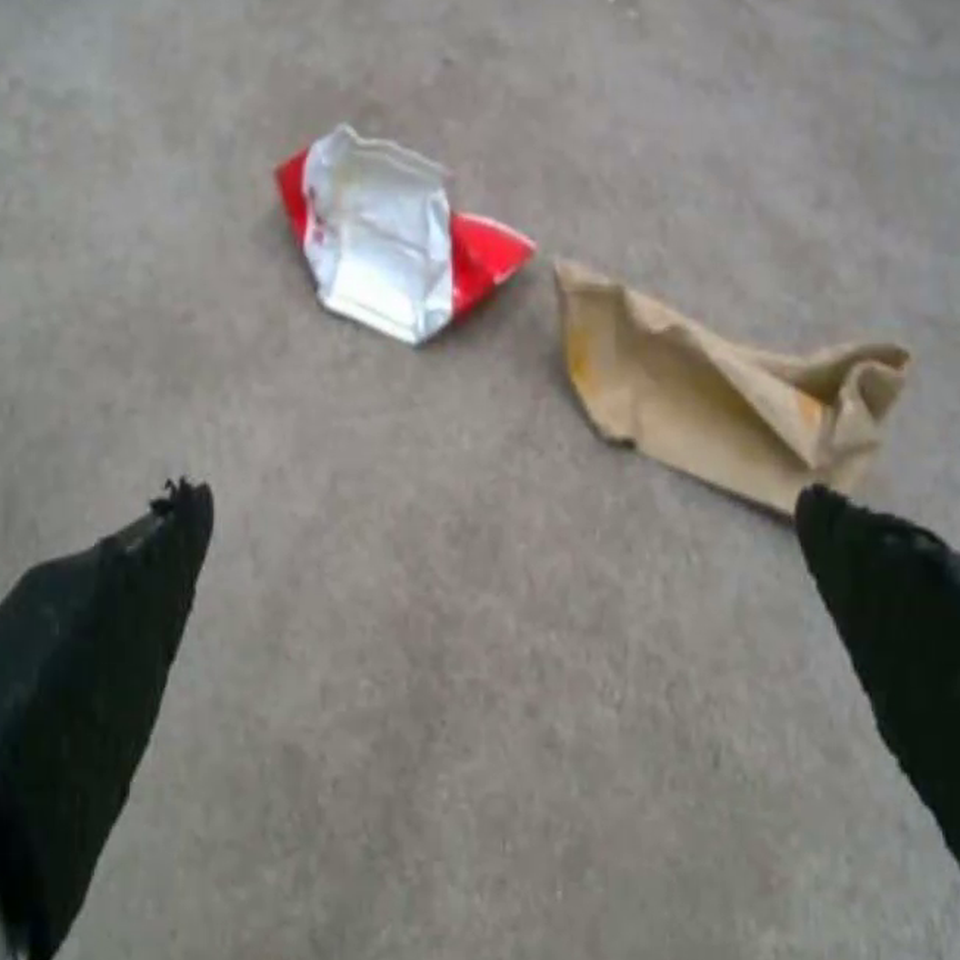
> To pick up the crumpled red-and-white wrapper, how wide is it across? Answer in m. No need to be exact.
0.13
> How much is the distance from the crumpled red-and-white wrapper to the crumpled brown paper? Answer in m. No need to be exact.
0.20
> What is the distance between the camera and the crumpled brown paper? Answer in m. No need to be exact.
0.37
